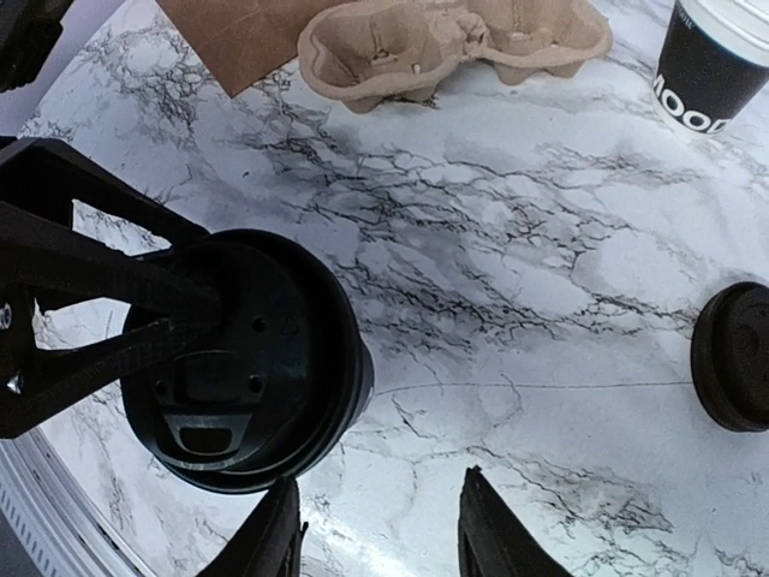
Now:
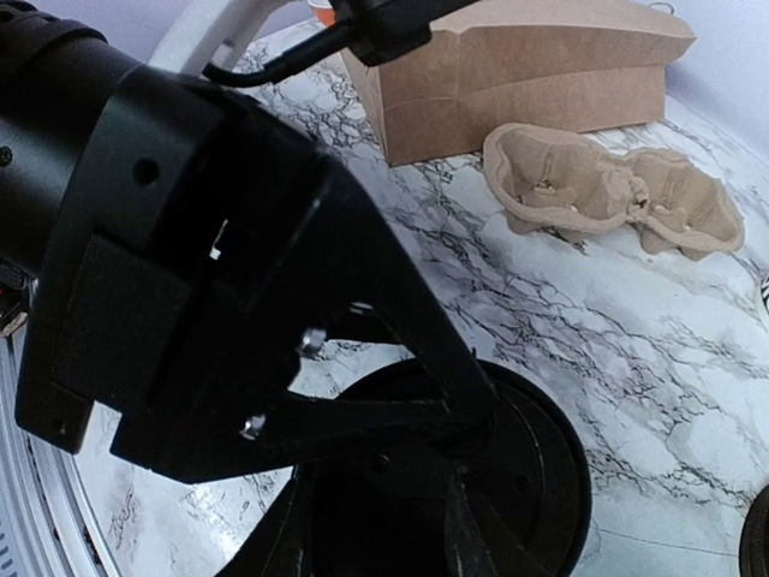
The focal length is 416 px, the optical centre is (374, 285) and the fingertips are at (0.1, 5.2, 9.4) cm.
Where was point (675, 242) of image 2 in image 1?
[524, 65]
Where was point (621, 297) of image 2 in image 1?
[486, 139]
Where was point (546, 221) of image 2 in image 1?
[370, 94]
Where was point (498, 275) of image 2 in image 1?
[349, 161]
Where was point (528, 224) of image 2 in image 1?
[362, 101]
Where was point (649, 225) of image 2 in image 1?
[488, 58]
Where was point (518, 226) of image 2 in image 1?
[357, 106]
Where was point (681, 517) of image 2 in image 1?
[610, 353]
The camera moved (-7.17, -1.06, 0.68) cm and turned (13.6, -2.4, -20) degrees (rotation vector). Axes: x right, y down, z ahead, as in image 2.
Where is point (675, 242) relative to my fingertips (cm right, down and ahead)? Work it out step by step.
In image 1: (524, 65)
Lens distortion: too large to triangulate
Depth ≈ 22.6 cm
Right of the camera ≈ 20.1 cm
Down from the camera ≈ -2.9 cm
Offset = (right, down, depth) − fingertips = (20.1, -2.9, 22.6) − (0.1, 5.2, 9.4) = (20.0, -8.1, 13.2) cm
Between the fingers? no
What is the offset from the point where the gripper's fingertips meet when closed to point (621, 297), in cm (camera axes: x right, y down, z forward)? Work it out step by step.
In image 1: (486, 139)
Lens distortion: too large to triangulate
Depth ≈ 25.5 cm
Right of the camera ≈ 17.3 cm
Down from the camera ≈ 0.9 cm
Offset = (right, down, depth) − fingertips = (17.3, 0.9, 25.5) − (0.1, 5.2, 9.4) = (17.2, -4.3, 16.1) cm
Between the fingers? no
